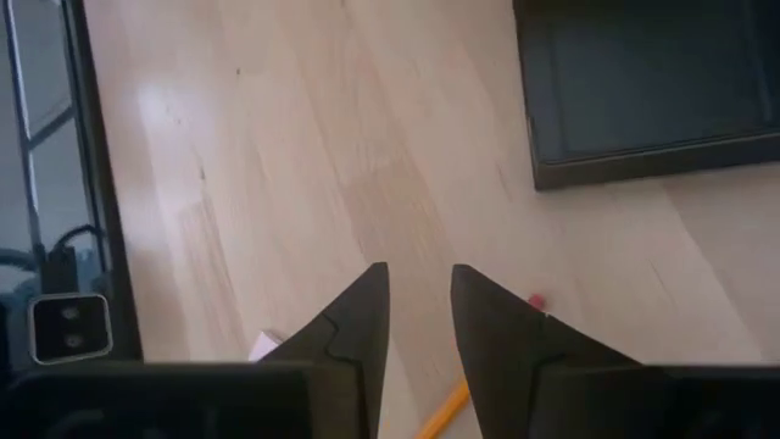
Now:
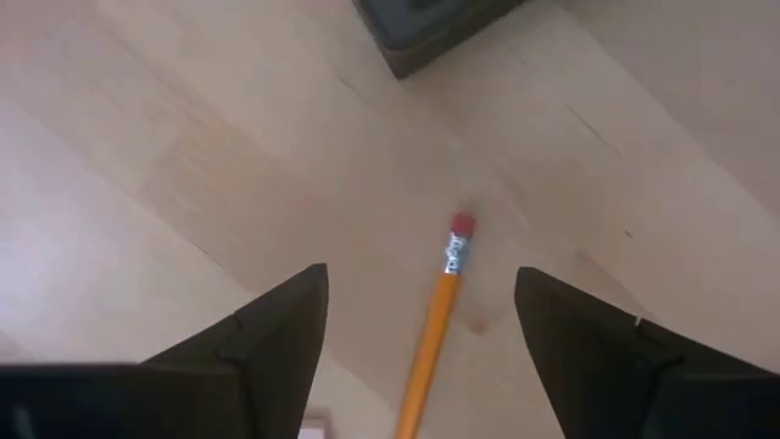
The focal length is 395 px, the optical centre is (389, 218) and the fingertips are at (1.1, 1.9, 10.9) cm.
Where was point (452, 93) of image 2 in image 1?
[568, 215]
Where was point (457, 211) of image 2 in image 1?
[537, 293]
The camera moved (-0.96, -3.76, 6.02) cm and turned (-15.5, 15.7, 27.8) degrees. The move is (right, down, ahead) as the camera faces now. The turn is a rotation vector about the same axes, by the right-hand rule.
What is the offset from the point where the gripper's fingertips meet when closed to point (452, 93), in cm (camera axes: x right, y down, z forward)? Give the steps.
In image 1: (568, 215)
Lens distortion: small
Corrected for the turn = (568, 215) rotated by (15.5, -15.7, -27.8) degrees = (413, 55)
Parallax in x = 413 - 452 = -39 px
Pixels from centre = 413 - 389 = 24 px
Depth = (focal length * move right - pixels from centre * move ahead) / parallax = (395 * (-0.96) - 24 * 6.02) / (-39) = (-379.2 - 144.48) / (-39) = -523.68 / (-39) = 13.4 cm
Right of the camera = (x - centre x) * depth / focal length = (452 - 389) * 13.4 / 395 = 2.1 cm
Down from the camera = (y - centre y) * depth / focal length = (93 - 218) * 13.4 / 395 = -4.2 cm
Offset = (right, down, depth) - fingertips = (2.1, -4.2, 13.4) - (1.1, 1.9, 10.9) = (1.0, -6.1, 2.5) cm
Between the fingers? no
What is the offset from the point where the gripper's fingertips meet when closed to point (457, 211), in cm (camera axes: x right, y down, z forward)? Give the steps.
In image 1: (537, 293)
Lens distortion: small
Corrected for the turn = (537, 293) rotated by (15.5, -15.7, -27.8) degrees = (418, 139)
Parallax in y = 139 - 211 = -72 px
Pixels from centre = 139 - 218 = -79 px
Depth = (focal length * move down - pixels from centre * move ahead) / parallax = (395 * (-3.76) - (-79) * 6.02) / (-72) = (-1485.2 - (-475.58)) / (-72) = -1009.62 / (-72) = 14.0 cm
Right of the camera = (x - centre x) * depth / focal length = (457 - 389) * 14.0 / 395 = 2.4 cm
Down from the camera = (y - centre y) * depth / focal length = (211 - 218) * 14.0 / 395 = -0.2 cm
Offset = (right, down, depth) - fingertips = (2.4, -0.2, 14.0) - (1.1, 1.9, 10.9) = (1.3, -2.1, 3.1) cm
Between the fingers? no
